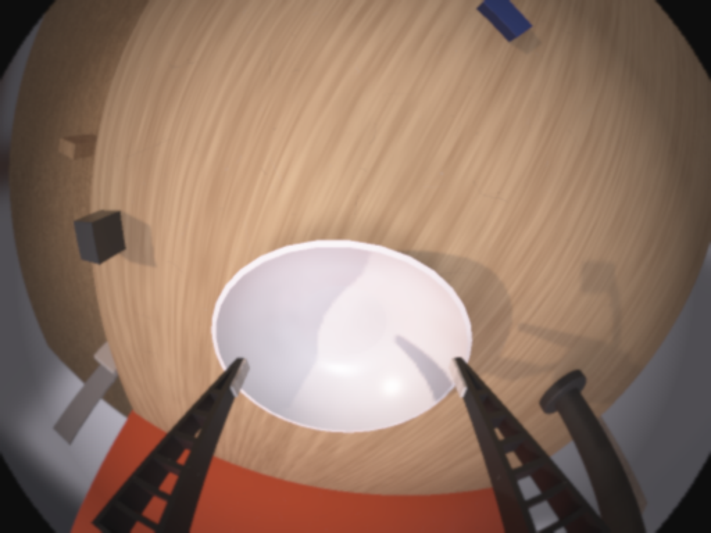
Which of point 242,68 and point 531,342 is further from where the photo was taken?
point 531,342

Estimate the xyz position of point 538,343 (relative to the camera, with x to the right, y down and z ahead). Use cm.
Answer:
(20.8, 8.8, 22.2)

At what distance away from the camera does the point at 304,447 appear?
31.2 cm

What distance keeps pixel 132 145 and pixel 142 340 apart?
0.236m

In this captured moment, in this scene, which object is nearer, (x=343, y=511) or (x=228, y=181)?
(x=228, y=181)

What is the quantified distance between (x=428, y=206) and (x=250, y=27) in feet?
0.616

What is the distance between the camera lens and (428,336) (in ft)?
0.602

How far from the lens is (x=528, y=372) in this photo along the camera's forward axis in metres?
0.243

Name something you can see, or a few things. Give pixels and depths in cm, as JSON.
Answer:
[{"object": "bowl", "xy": [342, 335], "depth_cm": 20.5}, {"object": "cube", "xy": [100, 236], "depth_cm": 13.8}, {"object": "block", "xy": [500, 27], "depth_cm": 9.7}]

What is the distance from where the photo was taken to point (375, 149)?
0.148m

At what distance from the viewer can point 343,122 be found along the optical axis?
0.141 metres

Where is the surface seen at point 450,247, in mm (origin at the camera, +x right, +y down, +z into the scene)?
(71, -14, 176)

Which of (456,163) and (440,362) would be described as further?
(440,362)

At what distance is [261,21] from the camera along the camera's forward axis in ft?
0.345

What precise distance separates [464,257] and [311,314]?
12.9 cm

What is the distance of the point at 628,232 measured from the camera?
16.3cm

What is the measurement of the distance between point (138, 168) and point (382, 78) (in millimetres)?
210

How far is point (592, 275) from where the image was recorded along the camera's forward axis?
0.610 ft
